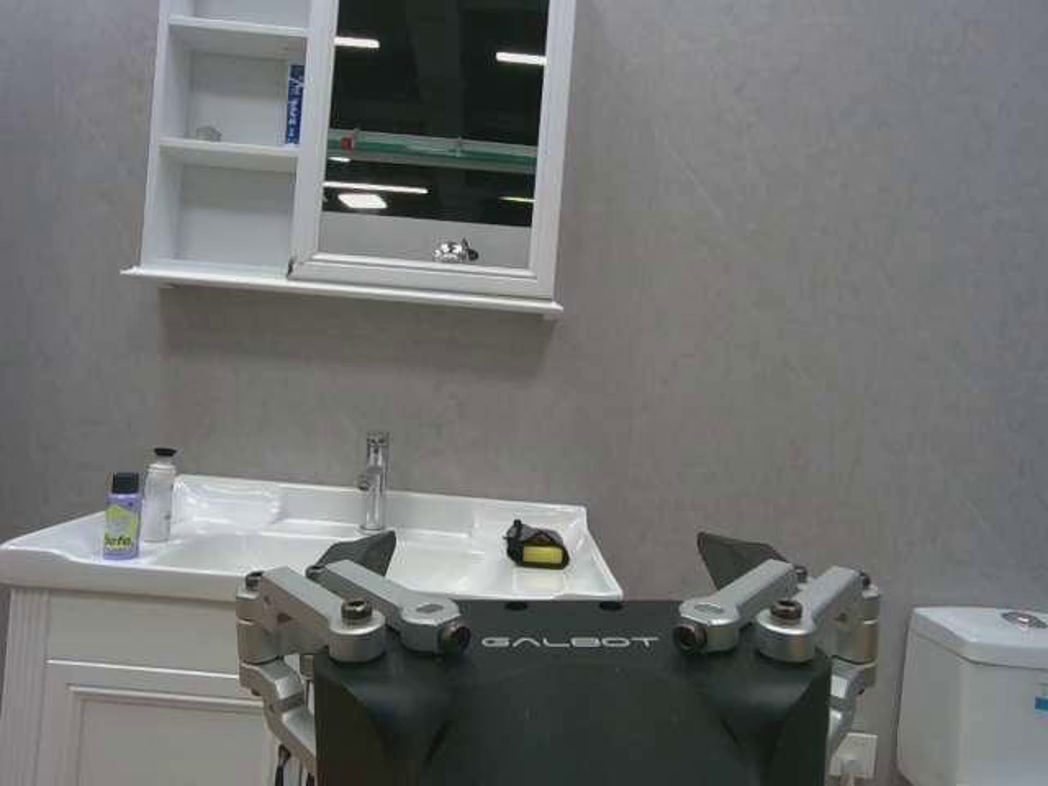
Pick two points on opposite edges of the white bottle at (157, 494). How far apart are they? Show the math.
Real size ≈ 15.0 cm
Opposite edges: (153, 540), (163, 447)
Apparent size = sqrt((163 - 153)^2 + (540 - 447)^2) = 94 px
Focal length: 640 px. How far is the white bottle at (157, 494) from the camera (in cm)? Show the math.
Depth = focal length * real size / apparent size = 640 * 15.0 / 94 = 102.1 cm
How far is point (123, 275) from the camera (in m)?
1.129
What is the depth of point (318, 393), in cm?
126.0
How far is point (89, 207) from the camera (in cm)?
125.1
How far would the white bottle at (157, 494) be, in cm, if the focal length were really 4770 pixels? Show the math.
Depth = focal length * real size / apparent size = 4770 * 15.0 / 94 = 761.2 cm
